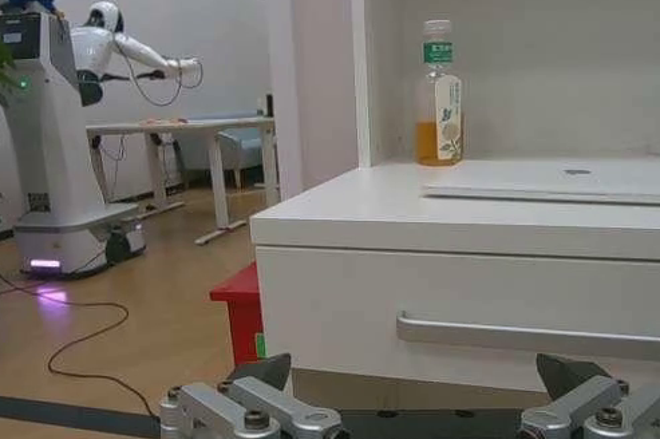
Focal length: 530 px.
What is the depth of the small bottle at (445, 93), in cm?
71.1
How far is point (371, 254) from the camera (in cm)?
41.9
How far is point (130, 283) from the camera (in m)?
2.41
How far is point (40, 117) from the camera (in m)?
2.33
